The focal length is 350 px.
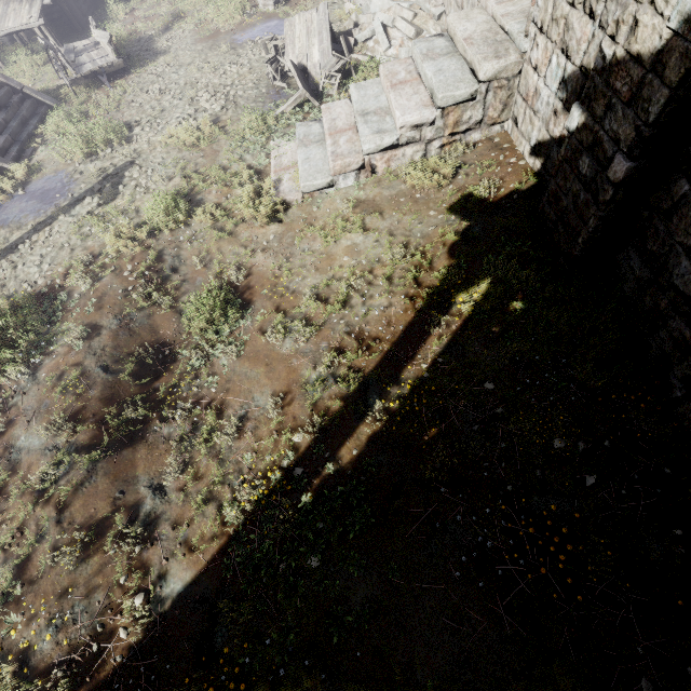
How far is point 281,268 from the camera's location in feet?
24.0

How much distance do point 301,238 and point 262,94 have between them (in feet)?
20.0

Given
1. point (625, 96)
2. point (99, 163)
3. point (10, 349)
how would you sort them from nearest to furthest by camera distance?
point (625, 96), point (10, 349), point (99, 163)

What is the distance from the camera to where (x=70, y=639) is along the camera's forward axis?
4.30 m

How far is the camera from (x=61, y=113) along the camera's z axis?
35.5 feet

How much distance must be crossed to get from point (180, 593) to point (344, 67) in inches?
473

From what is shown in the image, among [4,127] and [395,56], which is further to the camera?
[4,127]

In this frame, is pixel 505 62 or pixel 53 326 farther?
pixel 53 326

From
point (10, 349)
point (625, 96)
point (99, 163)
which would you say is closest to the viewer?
point (625, 96)

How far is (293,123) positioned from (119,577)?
33.3 ft

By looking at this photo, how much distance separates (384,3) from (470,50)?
6318mm

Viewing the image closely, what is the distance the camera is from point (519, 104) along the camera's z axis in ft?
20.9

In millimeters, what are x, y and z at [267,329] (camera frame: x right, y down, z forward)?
(-1499, -300, 6617)

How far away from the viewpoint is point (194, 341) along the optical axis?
6.96m

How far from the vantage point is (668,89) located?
3094 millimetres

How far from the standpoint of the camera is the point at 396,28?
32.7 feet

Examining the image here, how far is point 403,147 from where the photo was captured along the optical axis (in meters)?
7.09

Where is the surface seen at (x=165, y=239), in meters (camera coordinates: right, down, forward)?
(-4.10, -2.43, 7.89)

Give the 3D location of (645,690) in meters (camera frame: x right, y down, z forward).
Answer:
(2.71, 3.12, 3.13)

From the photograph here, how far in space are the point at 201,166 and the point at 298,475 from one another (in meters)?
8.19

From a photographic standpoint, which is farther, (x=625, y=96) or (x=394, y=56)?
(x=394, y=56)

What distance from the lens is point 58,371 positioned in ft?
20.8

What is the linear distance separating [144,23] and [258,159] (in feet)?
43.8
